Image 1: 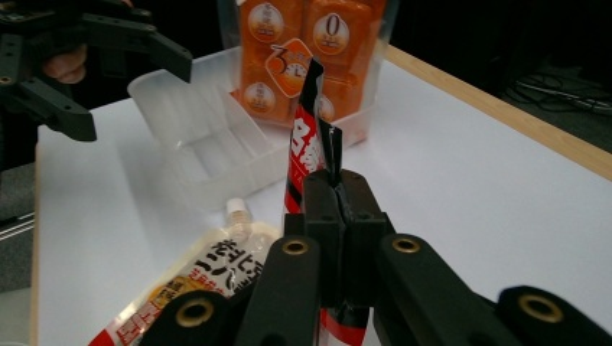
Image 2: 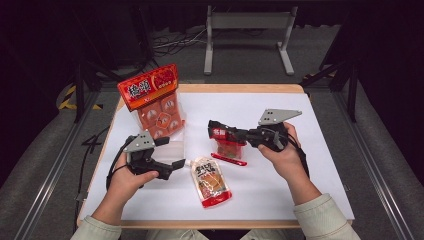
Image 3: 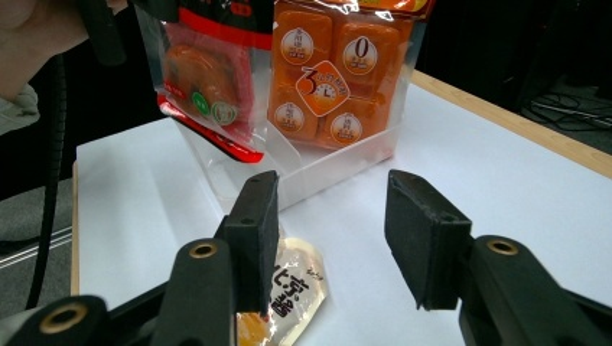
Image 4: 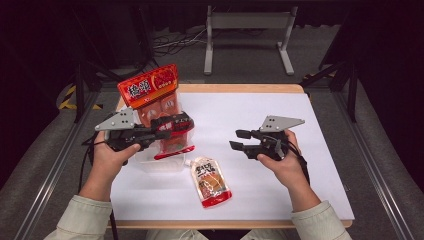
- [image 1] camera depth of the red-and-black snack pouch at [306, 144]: 126 mm.
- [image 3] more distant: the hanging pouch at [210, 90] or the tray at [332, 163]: The tray.
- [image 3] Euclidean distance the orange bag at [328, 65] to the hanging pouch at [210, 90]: 163 mm.
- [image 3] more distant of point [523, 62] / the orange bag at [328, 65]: Point [523, 62].
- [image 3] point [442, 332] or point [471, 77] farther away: Point [471, 77].
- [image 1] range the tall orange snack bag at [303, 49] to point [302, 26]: 22 mm.
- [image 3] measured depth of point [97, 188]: 378 mm.
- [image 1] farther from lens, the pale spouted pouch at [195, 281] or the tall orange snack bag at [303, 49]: The tall orange snack bag.
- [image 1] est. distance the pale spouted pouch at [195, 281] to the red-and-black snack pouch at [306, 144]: 173 mm.
